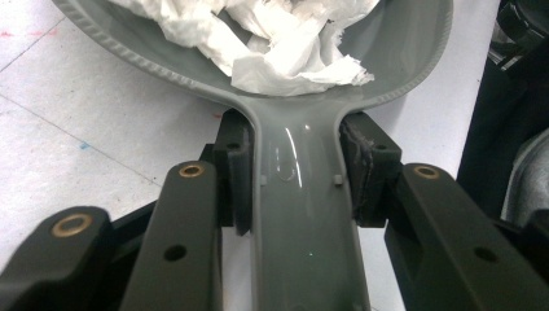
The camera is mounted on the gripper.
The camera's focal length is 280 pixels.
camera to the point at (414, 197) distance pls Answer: About 6.6 cm
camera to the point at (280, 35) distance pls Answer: About 11.8 cm
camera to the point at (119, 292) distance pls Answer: About 6.1 cm
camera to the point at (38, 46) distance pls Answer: About 11.4 cm
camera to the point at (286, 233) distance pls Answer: About 7.7 cm
